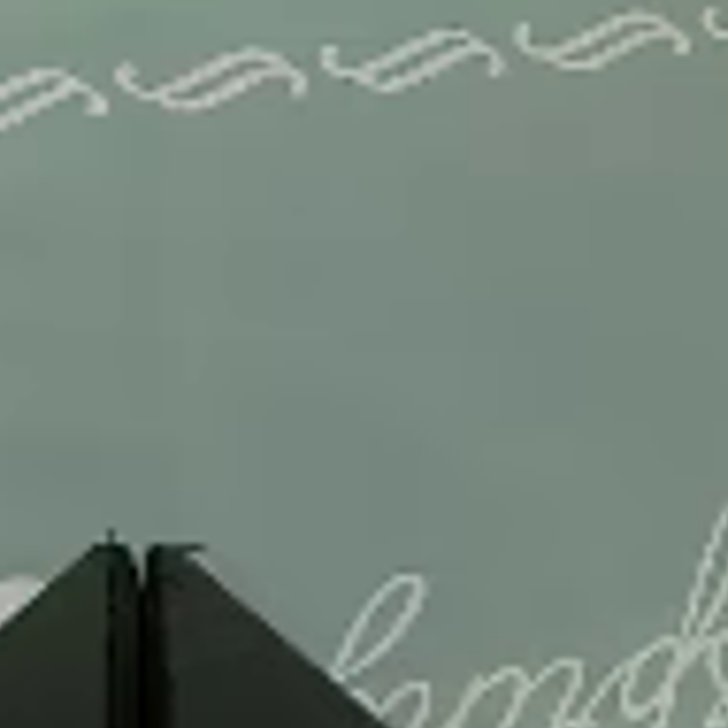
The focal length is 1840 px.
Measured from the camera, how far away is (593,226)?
1.095 ft

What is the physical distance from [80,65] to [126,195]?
2.3 cm

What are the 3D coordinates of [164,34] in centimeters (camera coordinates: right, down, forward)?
(-3.3, -5.4, 30.1)

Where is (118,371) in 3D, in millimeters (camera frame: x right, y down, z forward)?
(-42, 1, 311)

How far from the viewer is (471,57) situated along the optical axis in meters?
0.319

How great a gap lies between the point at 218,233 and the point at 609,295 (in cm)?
7.4

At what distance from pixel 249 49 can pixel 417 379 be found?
0.066 m

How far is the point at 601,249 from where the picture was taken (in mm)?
335

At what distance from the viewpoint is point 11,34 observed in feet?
0.961

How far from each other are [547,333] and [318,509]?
5.2 centimetres

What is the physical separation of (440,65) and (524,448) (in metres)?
0.072

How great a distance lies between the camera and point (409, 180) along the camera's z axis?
0.321m

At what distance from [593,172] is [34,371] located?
0.105 metres

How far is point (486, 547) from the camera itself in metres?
0.341

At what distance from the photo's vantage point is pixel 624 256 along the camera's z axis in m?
0.337

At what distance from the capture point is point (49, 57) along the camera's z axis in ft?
0.971

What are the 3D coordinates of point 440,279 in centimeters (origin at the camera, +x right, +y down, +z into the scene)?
(1.3, -1.5, 32.7)

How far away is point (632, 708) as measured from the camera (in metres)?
0.359
